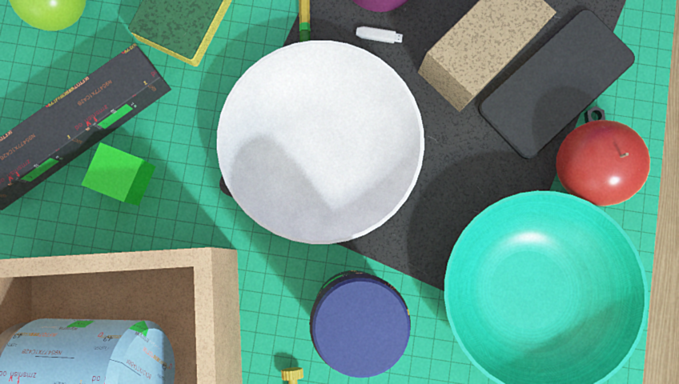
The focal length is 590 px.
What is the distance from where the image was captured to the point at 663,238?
118.1 cm

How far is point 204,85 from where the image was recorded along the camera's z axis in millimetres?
568

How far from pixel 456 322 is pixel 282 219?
6.93 inches

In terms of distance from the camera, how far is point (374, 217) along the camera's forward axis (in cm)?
52.7

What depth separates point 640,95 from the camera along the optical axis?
1.878 ft

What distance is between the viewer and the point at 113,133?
56.1cm

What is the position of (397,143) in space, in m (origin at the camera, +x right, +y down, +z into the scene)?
(0.053, -0.045, 0.547)

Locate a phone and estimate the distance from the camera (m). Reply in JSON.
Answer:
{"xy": [556, 84], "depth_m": 0.563}

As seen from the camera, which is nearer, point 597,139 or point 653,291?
point 597,139

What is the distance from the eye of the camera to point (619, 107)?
57.1 centimetres

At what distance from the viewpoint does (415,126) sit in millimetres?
531

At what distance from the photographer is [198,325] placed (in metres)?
0.42

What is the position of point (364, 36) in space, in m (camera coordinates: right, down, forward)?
(0.024, -0.149, 0.568)

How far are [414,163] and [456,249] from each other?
0.276 feet

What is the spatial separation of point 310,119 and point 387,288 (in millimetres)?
217

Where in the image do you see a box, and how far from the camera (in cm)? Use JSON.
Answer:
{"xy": [481, 46], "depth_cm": 51.5}

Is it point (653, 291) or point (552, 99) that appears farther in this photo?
point (653, 291)

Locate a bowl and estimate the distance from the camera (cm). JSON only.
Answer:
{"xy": [546, 291], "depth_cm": 54.5}

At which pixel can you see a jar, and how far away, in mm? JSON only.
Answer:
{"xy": [359, 324], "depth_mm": 396}

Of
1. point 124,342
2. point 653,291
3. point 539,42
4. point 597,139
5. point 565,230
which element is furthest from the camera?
point 653,291

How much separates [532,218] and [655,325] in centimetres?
80.1
